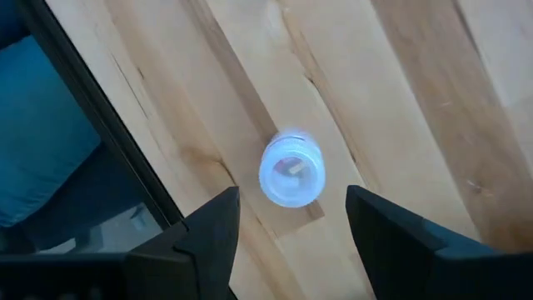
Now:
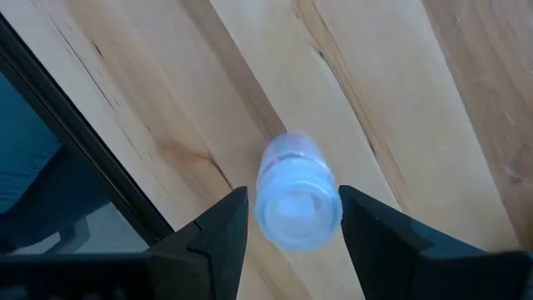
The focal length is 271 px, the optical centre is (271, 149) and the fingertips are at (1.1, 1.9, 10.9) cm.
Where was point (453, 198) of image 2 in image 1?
[423, 203]
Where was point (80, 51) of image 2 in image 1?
[128, 75]
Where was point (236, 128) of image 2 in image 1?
[241, 135]
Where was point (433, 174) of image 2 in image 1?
[405, 182]
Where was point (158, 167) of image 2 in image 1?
[179, 169]
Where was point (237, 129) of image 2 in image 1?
[242, 136]
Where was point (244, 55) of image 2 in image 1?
[250, 78]
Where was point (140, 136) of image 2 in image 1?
[167, 142]
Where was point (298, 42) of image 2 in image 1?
[293, 71]
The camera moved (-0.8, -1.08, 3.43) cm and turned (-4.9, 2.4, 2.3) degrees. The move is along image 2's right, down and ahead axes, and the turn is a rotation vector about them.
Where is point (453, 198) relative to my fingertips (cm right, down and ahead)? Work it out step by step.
Match in image 1: (423, 203)
Lens distortion: small
Without the rotation = (423, 203) rotated by (4.9, -2.4, -2.3) degrees = (408, 173)
Disparity in x = 408 − 453 = -45 px
Pixels from centre = 408 − 271 = 137 px
Depth = (focal length × move right − pixels from centre × move ahead) ÷ disparity = (271 × (-0.8) − 137 × 3.43) ÷ (-45) = (-216.8 − 469.91) ÷ (-45) = -686.71 ÷ (-45) = 15.3 cm
Right of the camera = (x − centre x) × depth ÷ focal length = (453 − 271) × 15.3 ÷ 271 = 10.3 cm
Down from the camera = (y − centre y) × depth ÷ focal length = (198 − 149) × 15.3 ÷ 271 = 2.8 cm
From the fingertips = (right, down, depth) − fingertips = (10.3, 2.8, 15.3) − (1.1, 1.9, 10.9) = (9.2, 0.9, 4.4) cm
Would closing now pinch that exact spot? no
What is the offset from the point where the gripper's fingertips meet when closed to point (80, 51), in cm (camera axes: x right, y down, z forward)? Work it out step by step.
Match in image 1: (128, 75)
Lens distortion: small
Without the rotation = (128, 75) rotated by (4.9, -2.4, -2.3) degrees = (105, 54)
Disparity in x = 105 − 80 = 25 px
Pixels from centre = 105 − 271 = -166 px
Depth = (focal length × move right − pixels from centre × move ahead) ÷ disparity = (271 × (-0.8) − (-166) × 3.43) ÷ 25 = (-216.8 − (-569.38)) ÷ 25 = 352.58 ÷ 25 = 14.1 cm
Right of the camera ≈ -10.1 cm
Down from the camera ≈ -5.2 cm
From the fingertips = (right, down, depth) − fingertips = (-10.1, -5.2, 14.1) − (1.1, 1.9, 10.9) = (-11.2, -7.1, 3.2) cm
Would closing now pinch that exact spot? no
